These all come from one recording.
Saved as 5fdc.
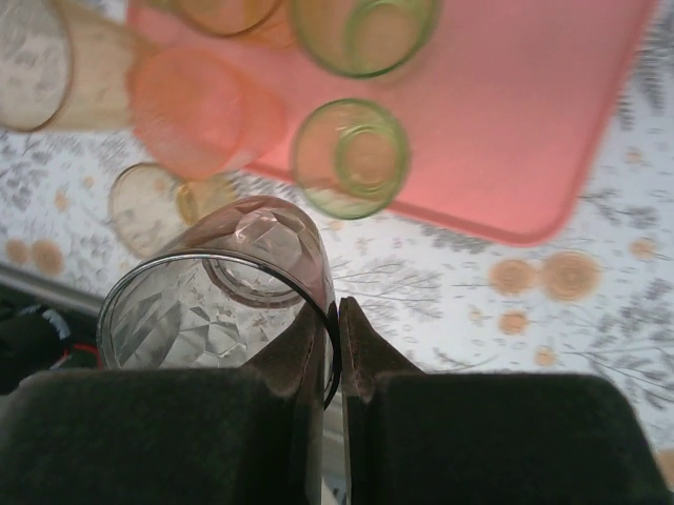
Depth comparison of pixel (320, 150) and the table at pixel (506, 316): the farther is the table at pixel (506, 316).
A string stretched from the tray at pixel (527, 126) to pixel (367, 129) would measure 11.5cm.
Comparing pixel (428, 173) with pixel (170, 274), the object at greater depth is pixel (428, 173).
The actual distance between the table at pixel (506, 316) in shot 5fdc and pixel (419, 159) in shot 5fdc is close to 14.3cm.
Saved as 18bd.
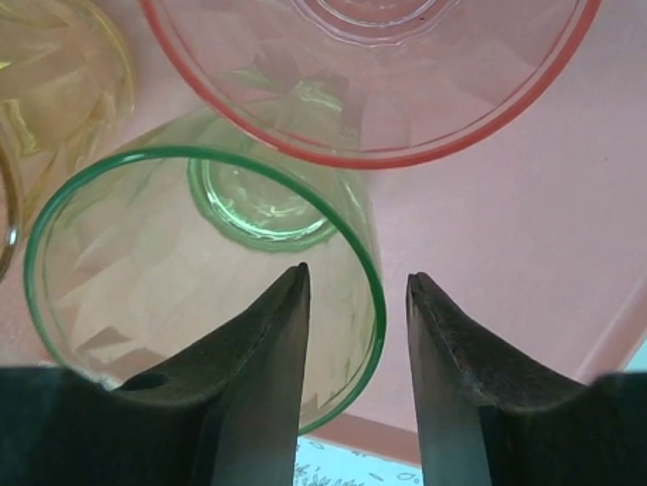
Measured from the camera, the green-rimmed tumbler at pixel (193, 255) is 22.1cm away.
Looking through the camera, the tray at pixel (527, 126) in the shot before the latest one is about 29.6cm away.
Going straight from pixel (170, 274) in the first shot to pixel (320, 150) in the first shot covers 16.6cm.
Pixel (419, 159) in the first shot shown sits 31.9cm from the camera.
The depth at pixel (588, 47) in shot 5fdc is 27.7cm.
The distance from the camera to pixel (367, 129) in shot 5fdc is 30.5cm.
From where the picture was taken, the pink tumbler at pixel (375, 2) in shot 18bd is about 17.6cm away.
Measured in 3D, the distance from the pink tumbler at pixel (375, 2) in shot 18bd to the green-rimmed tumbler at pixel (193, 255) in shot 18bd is 11.6cm.
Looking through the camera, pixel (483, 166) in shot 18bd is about 20.0cm away.
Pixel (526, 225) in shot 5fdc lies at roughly 31.1cm from the camera.
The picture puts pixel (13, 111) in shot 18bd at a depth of 12.0cm.
